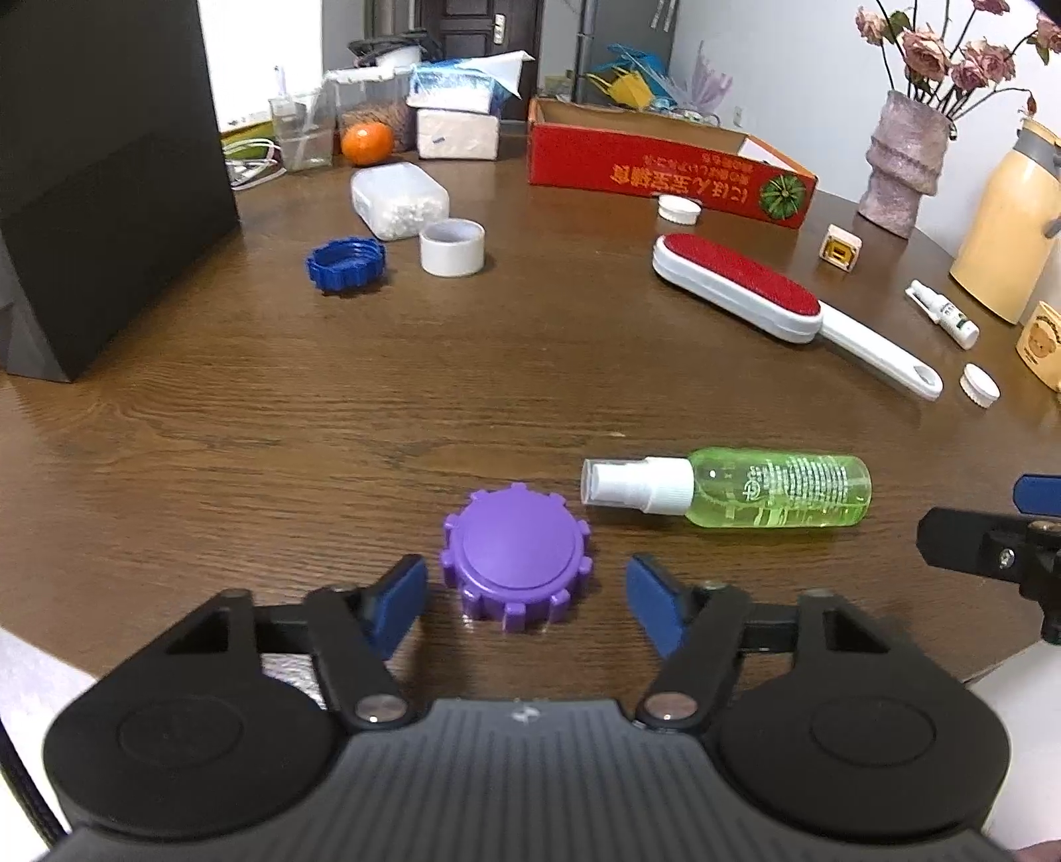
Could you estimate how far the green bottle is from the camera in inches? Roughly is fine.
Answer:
7
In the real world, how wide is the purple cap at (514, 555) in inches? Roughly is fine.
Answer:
2
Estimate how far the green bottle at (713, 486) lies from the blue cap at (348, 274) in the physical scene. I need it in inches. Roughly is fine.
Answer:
10
